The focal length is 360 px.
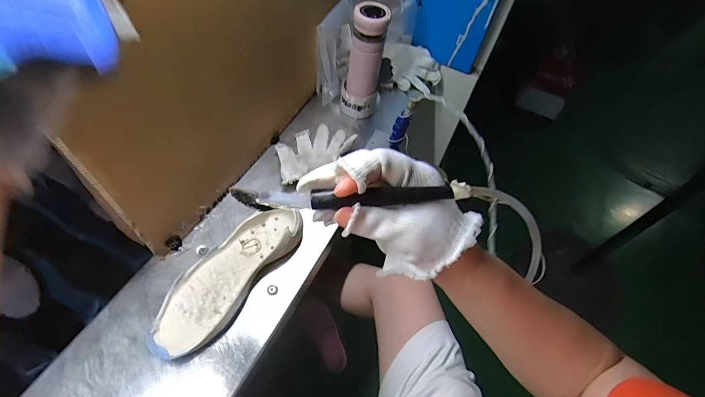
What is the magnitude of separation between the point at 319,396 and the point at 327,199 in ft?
3.196

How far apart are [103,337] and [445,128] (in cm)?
94.2

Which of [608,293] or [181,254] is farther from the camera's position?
[608,293]

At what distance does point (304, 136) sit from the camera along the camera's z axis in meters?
0.760

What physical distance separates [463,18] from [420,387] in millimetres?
793

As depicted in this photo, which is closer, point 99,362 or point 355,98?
point 99,362

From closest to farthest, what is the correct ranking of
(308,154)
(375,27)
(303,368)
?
1. (375,27)
2. (308,154)
3. (303,368)

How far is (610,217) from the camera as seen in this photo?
2.131 metres

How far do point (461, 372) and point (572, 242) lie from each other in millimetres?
1223

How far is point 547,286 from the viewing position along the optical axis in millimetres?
1737

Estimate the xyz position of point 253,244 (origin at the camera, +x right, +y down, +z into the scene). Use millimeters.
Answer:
(-164, 75, 598)

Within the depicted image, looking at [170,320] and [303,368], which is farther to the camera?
[303,368]

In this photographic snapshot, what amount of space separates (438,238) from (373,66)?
0.566m

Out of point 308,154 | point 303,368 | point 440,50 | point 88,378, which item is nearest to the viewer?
point 88,378

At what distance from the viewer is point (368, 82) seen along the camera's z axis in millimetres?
765

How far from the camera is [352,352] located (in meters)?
1.202

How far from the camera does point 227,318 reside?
0.526m

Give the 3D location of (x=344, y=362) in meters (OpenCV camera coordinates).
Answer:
(-0.025, 0.532, 1.172)

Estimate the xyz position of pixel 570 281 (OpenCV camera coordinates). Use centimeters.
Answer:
(100.4, 38.2, 166.1)

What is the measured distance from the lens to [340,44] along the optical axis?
31.10 inches

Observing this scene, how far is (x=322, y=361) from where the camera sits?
3.680 ft

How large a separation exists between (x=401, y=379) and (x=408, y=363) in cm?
2.6

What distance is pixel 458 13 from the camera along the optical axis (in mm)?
855
